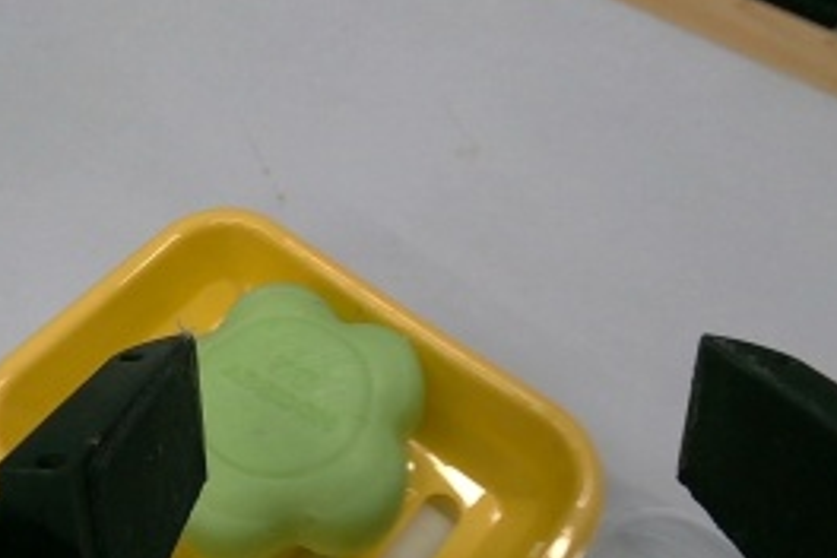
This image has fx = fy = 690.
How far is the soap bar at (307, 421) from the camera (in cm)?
15.5
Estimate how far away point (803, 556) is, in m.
0.073
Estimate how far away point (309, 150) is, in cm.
24.6
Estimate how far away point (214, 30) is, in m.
0.279
